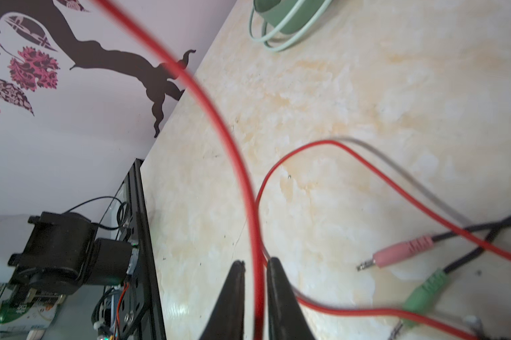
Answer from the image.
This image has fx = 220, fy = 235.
Input: Cutting the print down the middle and keeping only the left piece, would you still have most of the pink plug at 400,251?
A. no
B. yes
Output: A
Input: A card covers exactly one half of the image, left or right. Which half must it be if the green plug at 424,293 is hidden?
A. right
B. left
Output: A
Input: Suppose two copies of the green plug at 424,293 slid sideways at the same speed in opposite directions. Which way, left or right, is the one that exits the photo last going?
A. right
B. left
Output: B
Input: Would a sideways shift to the camera's left take the gripper away from or toward the pink plug at 400,251?
A. toward
B. away from
Output: B
